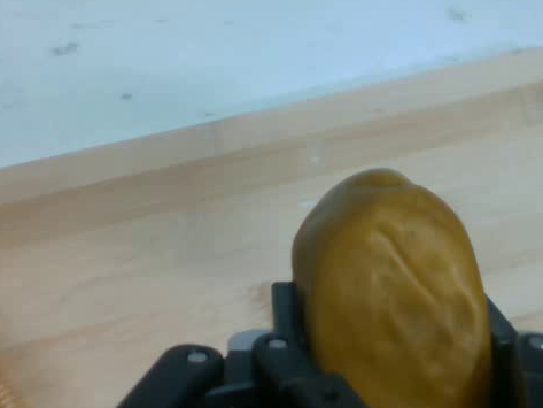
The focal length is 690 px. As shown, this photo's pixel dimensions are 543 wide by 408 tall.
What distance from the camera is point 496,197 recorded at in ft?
1.211

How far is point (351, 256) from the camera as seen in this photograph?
0.471ft

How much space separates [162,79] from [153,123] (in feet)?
0.095

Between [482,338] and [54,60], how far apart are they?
12.15 inches

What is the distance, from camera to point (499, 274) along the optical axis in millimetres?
358

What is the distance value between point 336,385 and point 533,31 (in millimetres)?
352

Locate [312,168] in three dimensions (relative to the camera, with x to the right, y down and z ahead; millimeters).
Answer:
(22, -19, 363)

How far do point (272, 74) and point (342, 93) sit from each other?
0.040 m

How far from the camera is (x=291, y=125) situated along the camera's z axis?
0.368 meters

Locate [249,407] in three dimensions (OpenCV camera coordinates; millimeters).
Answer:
(-4, 38, 131)

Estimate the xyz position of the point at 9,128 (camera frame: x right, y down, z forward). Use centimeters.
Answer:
(-14.0, -4.1, 37.1)

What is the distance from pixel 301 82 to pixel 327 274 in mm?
257

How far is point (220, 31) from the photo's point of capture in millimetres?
392

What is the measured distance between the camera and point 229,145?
0.362m

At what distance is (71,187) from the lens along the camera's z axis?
0.355 meters

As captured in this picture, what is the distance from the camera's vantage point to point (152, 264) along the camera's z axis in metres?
0.343

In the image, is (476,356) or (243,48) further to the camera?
(243,48)

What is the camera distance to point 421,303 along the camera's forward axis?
140 mm

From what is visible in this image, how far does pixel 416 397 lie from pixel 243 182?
22.8 cm

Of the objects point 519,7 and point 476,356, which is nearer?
point 476,356
